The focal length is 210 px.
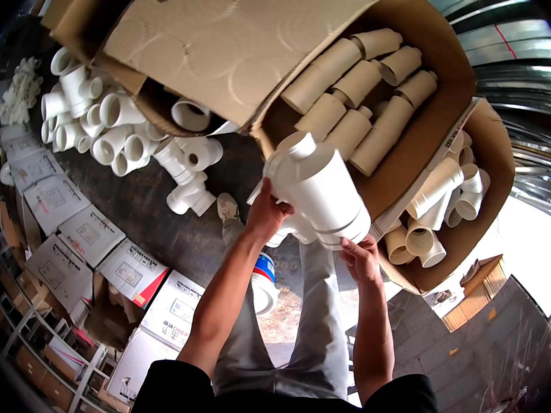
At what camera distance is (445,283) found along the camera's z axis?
2.089 ft

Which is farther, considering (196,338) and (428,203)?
(428,203)

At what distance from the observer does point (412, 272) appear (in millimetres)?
778

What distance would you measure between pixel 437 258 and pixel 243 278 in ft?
2.45

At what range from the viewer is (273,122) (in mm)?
801

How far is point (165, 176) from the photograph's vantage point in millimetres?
928

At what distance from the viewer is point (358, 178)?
31.51 inches

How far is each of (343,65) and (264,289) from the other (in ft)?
3.11

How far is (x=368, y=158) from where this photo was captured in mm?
704

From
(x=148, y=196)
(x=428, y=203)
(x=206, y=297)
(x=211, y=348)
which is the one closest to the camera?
(x=211, y=348)

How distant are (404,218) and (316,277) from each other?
0.53 metres

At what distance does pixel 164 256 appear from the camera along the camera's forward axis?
1.12 metres

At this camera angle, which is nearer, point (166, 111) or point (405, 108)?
point (166, 111)

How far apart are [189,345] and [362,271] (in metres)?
0.35

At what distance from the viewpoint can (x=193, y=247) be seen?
3.588ft

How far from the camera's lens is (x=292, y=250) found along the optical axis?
1.10 metres

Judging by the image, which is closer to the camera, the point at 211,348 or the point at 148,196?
the point at 211,348

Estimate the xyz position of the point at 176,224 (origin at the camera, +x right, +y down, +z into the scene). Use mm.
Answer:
(-532, 100, 1046)

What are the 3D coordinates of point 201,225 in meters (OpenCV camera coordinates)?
(-0.380, 0.100, 1.042)

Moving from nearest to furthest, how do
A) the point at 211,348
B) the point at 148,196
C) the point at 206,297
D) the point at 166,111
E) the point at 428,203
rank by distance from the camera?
the point at 211,348, the point at 206,297, the point at 166,111, the point at 428,203, the point at 148,196

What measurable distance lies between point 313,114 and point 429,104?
495 mm

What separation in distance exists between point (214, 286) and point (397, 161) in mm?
694

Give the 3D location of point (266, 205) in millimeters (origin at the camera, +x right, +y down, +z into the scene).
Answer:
(-18, -2, 435)
